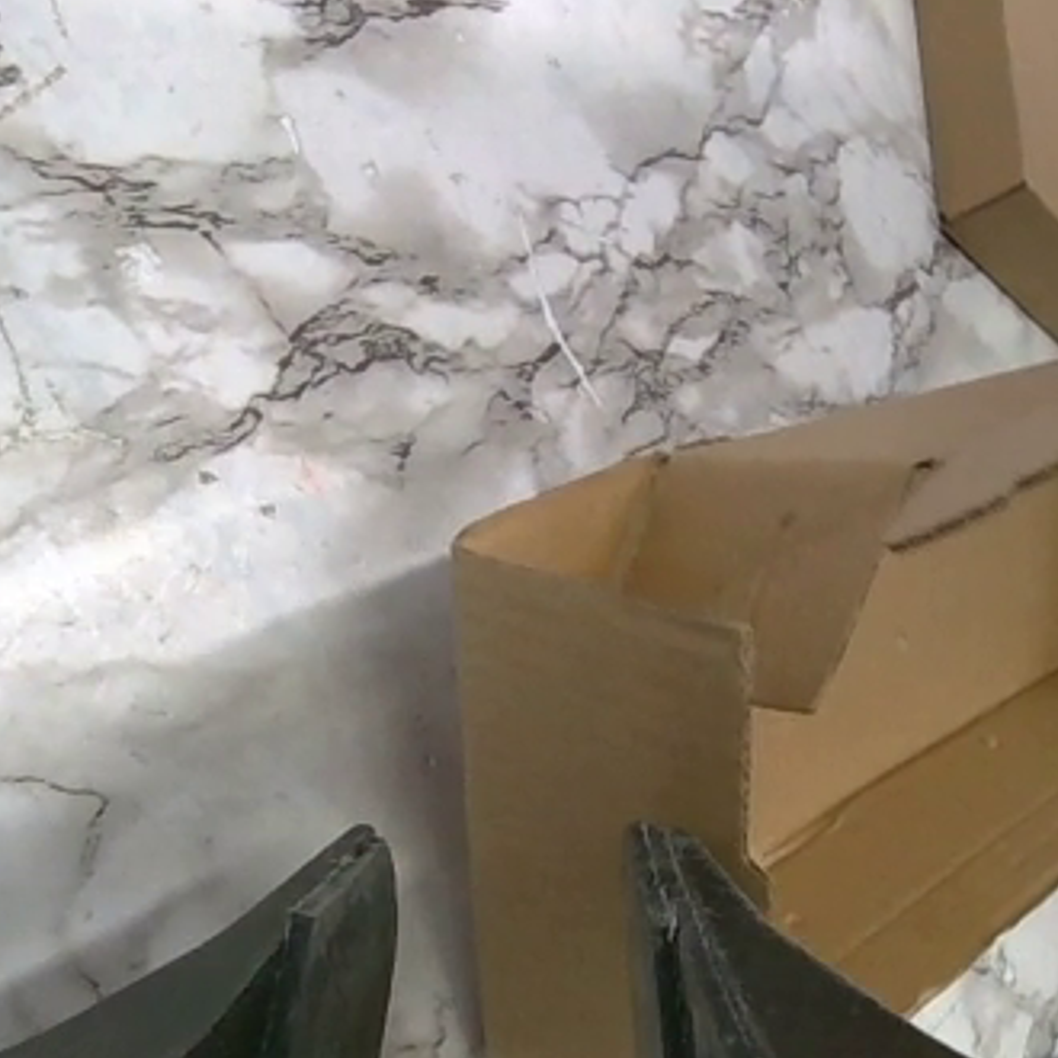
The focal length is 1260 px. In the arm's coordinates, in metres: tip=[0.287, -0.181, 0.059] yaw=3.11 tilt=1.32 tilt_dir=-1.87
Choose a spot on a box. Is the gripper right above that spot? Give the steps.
Box: at (896, 649)
Spot straight below the gripper: (274, 902)
Offset right in the picture: about 0.135 m
Offset up in the picture: about 0.068 m
Picture right, in the arm's axes = (cos(yaw), sin(yaw)) = (cos(3.11), sin(3.11)) = (-1.000, 0.032)
Picture up, in the arm's axes = (-sin(yaw), cos(yaw)) = (-0.032, -1.000)
Move = offset right * picture right + offset up * picture up = 0.135 * (-1.000, 0.032) + 0.068 * (-0.032, -1.000) = (-0.137, -0.064) m
Target = tip + move = (0.287, -0.181) + (-0.137, -0.064) = (0.150, -0.245) m
Distance to move = sqrt((-0.137)^2 + (-0.064)^2) = 0.151 m
Lined up (within 0.02 m)? 0.151 >= 0.02, so no
